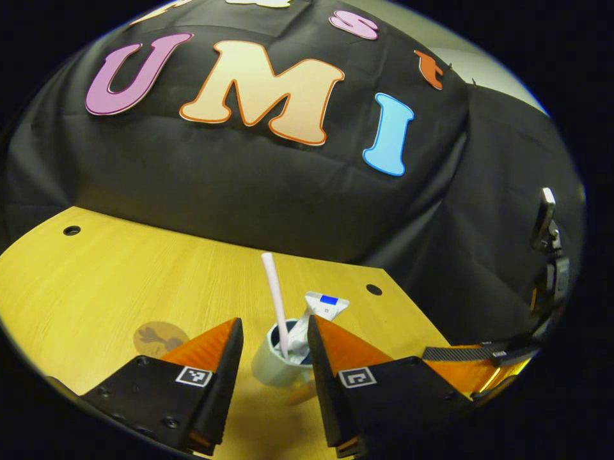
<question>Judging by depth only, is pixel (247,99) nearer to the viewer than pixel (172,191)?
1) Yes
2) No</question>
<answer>1</answer>
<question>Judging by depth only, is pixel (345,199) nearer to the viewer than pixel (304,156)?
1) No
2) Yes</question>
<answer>1</answer>
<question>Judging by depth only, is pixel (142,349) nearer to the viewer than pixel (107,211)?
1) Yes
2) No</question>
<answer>1</answer>
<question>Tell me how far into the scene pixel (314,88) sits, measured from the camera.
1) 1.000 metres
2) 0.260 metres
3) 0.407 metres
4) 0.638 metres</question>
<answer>3</answer>
